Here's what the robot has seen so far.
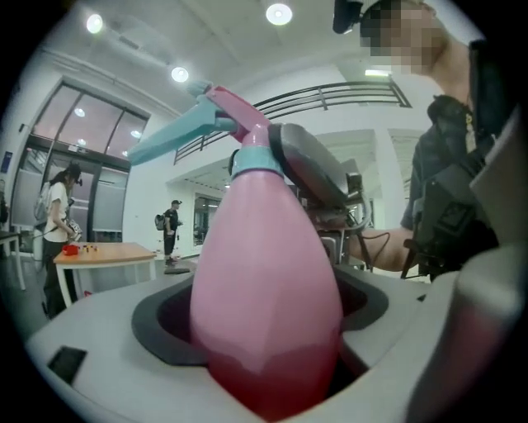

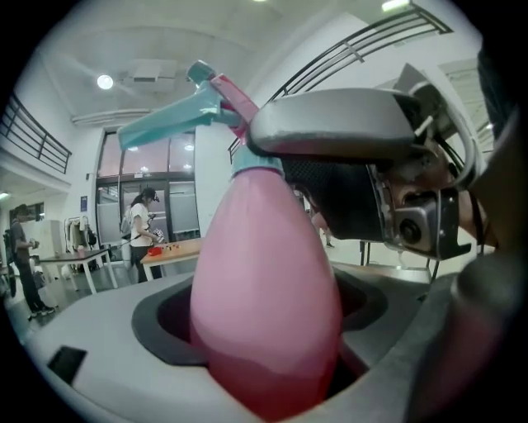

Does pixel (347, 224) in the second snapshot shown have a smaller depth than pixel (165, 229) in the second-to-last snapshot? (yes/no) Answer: Yes.
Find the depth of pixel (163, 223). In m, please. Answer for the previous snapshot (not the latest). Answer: 2.22 m.
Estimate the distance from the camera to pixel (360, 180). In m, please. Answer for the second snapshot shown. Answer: 0.08 m.
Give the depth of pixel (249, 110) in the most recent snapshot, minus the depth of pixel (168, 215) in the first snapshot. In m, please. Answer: -2.25 m.
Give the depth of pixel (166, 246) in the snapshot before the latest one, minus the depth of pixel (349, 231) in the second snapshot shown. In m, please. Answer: 2.30 m.
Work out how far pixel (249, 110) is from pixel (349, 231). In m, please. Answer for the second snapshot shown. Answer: 0.13 m.
